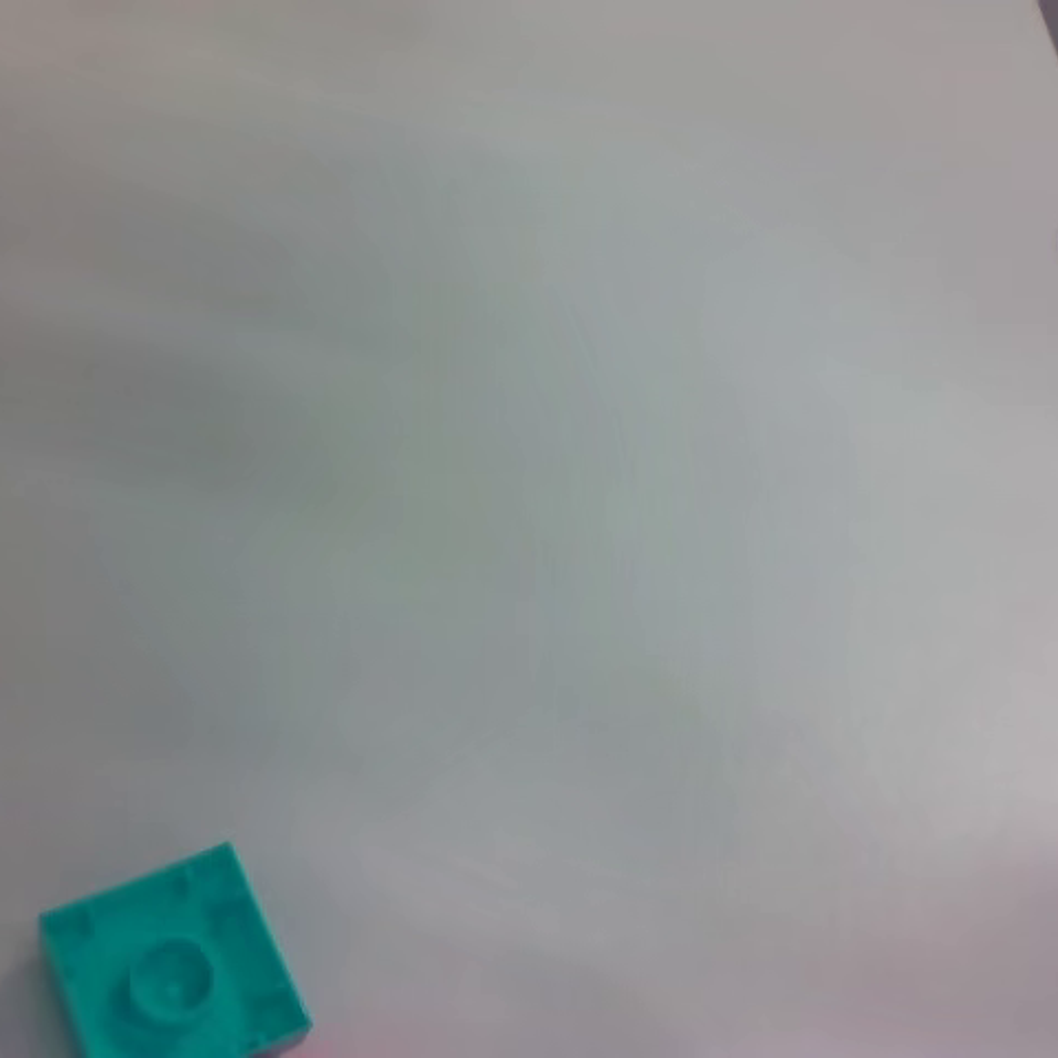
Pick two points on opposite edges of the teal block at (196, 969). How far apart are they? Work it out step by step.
Physical size ≈ 3.2 cm
Edge pixels: (69, 1019), (274, 939)
Apparent size = √((274 − 69)² + (1019 − 939)²) = 220 px
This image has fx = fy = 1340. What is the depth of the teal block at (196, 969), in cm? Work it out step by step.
Distance = focal length × physical size ÷ apparent size = 1340 × 3.2 ÷ 220 = 19.5 cm
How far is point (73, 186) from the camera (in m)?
0.306
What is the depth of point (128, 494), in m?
0.258
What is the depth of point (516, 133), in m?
0.355
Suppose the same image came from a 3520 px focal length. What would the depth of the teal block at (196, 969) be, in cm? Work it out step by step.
Distance = focal length × physical size ÷ apparent size = 3520 × 3.2 ÷ 220 = 51.2 cm
